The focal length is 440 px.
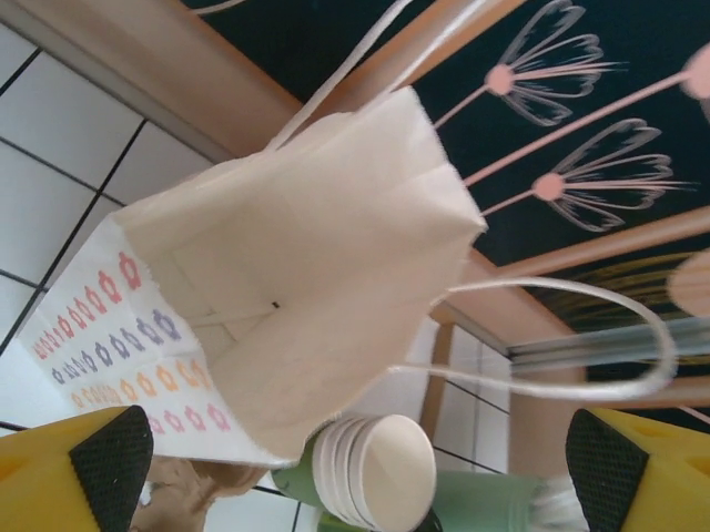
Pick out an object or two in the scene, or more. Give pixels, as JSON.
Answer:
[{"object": "bag", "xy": [322, 255]}]

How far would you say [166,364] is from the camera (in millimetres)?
187

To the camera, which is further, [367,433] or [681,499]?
[367,433]

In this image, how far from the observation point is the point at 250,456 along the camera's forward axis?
0.568 feet

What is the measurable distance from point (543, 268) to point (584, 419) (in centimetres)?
56.4

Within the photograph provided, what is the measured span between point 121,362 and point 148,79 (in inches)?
13.58

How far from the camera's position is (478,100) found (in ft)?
1.317

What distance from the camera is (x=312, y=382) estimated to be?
23.7 centimetres

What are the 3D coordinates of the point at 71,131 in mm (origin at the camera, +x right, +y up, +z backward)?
(-256, 125, -395)

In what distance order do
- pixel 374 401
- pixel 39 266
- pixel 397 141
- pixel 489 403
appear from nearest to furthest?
pixel 397 141
pixel 39 266
pixel 374 401
pixel 489 403

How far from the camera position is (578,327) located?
737 millimetres

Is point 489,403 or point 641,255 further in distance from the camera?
point 489,403

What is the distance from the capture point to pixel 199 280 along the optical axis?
441 mm

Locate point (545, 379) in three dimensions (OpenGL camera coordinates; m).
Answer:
(0.355, -0.205, -0.806)

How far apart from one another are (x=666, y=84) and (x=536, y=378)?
0.590 m

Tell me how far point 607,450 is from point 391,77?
38.0 cm

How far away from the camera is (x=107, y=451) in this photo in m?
0.080

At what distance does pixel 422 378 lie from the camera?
0.582 m
